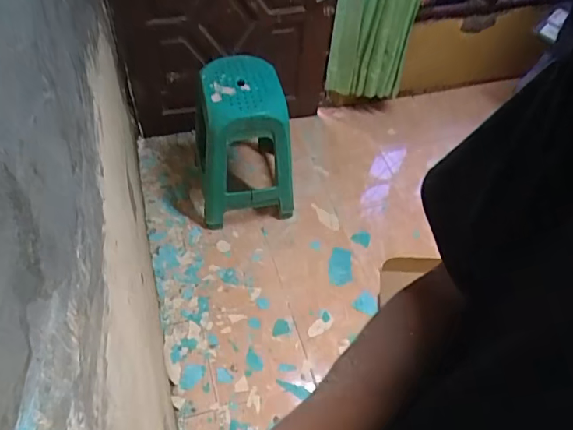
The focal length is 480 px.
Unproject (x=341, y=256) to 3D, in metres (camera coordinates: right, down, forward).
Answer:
(0.192, 0.147, 1.703)

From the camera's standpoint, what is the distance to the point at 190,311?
1.524 m

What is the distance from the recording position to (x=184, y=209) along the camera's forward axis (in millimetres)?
1716

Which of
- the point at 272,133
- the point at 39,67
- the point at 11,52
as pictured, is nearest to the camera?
the point at 11,52

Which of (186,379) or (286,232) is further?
(286,232)

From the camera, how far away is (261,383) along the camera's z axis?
140.1 cm

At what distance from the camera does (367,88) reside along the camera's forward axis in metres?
2.165

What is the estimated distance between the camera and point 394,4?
6.521 ft

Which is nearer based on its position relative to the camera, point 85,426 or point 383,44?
point 85,426

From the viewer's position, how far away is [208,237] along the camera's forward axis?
165.5 cm

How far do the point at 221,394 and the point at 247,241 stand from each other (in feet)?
1.718

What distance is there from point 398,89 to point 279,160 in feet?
2.954

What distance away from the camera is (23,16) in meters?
0.482

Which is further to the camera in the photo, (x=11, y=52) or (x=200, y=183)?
(x=200, y=183)

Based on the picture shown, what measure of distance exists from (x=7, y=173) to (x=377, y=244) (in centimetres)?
146.4

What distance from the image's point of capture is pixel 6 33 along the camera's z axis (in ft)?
1.342

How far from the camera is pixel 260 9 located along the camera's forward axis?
1.641 m

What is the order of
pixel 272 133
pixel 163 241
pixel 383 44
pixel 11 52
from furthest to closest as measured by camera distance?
1. pixel 383 44
2. pixel 163 241
3. pixel 272 133
4. pixel 11 52

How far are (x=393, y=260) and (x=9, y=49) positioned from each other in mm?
1438

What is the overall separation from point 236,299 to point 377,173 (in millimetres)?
1442

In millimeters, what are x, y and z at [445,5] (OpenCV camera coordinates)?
(691, -914, 2133)

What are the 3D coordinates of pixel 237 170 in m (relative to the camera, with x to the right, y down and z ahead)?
(-0.193, -0.171, 1.859)

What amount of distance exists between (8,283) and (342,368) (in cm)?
26.8
